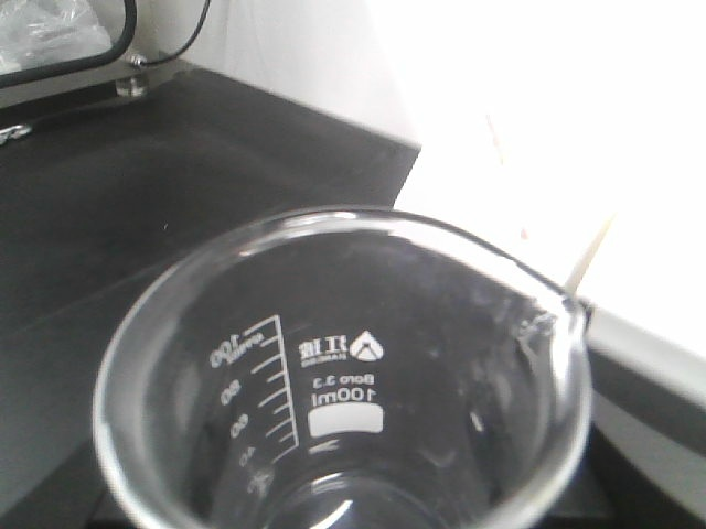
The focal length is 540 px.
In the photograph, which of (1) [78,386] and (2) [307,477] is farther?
(1) [78,386]

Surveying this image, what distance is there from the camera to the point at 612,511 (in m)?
0.079

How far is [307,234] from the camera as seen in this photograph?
0.106 m

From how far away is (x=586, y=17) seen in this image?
54.1 cm

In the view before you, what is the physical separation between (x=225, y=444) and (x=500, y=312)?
58 mm

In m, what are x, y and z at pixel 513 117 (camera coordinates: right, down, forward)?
(0.134, -0.109, 0.463)

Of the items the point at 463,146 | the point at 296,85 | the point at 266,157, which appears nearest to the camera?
the point at 463,146

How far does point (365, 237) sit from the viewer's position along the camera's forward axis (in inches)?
4.20

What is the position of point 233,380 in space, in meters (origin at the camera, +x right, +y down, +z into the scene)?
(-0.024, 0.026, 0.107)

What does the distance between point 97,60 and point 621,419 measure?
2.753 ft

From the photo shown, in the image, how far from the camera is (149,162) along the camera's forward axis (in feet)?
2.150

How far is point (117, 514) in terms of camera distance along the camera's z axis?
0.073 metres

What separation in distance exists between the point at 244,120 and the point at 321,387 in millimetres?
694

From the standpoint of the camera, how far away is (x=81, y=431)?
0.345m

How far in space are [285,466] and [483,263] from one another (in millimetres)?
62

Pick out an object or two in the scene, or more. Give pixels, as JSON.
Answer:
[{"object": "beaker", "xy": [343, 376]}]

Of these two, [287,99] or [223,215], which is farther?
[287,99]

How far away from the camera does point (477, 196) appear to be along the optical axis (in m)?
0.453
